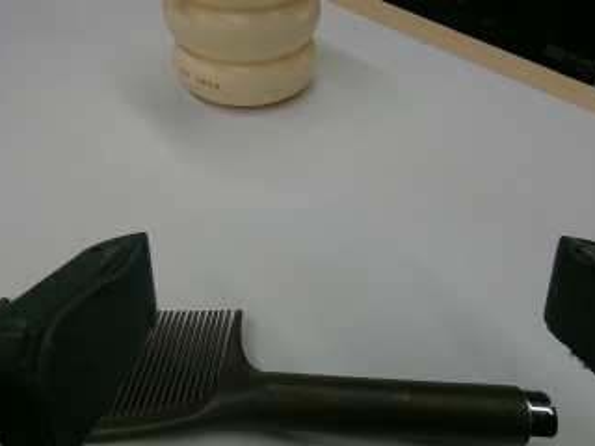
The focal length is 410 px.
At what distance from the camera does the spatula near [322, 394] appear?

134 millimeters

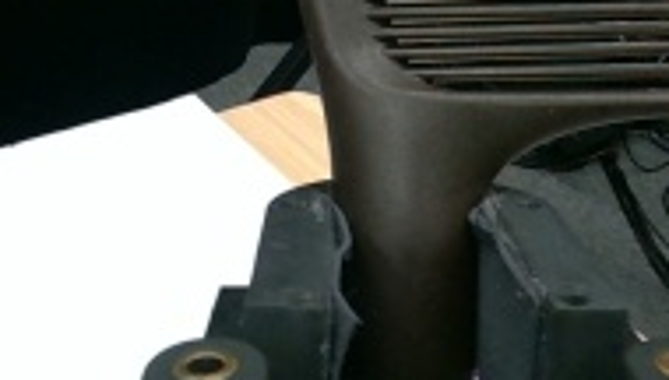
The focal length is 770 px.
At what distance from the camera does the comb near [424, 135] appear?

95 millimeters

